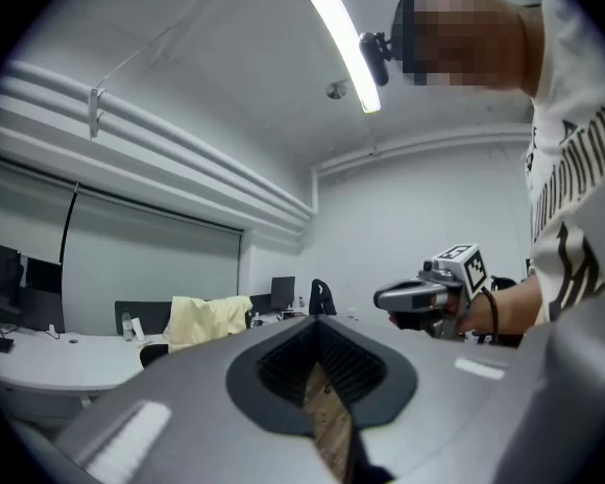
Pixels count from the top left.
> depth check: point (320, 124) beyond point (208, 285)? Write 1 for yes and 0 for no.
1
